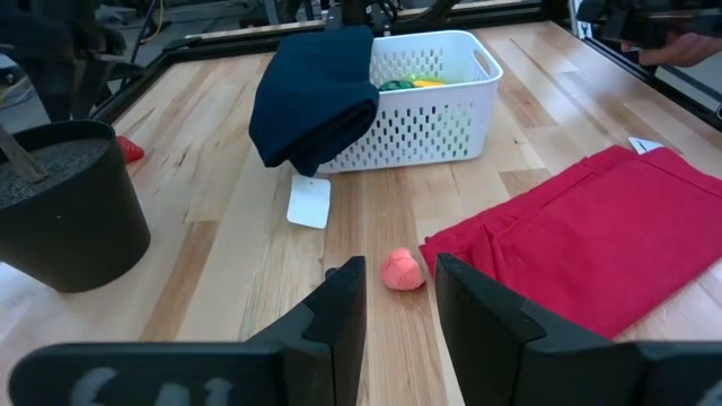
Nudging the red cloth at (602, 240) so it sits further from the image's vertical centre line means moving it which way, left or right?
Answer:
right
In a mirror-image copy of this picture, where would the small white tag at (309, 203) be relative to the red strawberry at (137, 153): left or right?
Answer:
left
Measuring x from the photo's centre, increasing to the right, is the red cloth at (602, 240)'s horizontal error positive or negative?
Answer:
positive
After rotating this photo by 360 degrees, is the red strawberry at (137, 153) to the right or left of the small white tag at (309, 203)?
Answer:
left
